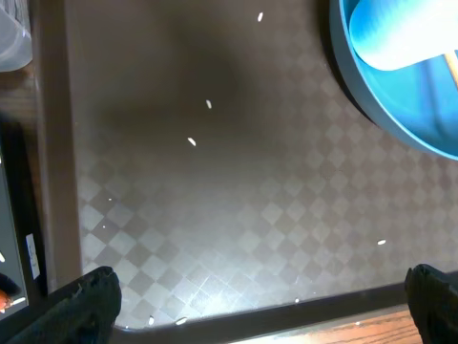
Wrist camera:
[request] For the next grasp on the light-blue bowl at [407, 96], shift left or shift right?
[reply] right
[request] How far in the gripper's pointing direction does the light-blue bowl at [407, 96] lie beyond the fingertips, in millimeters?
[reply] 176 millimeters
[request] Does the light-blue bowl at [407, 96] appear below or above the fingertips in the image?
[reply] above
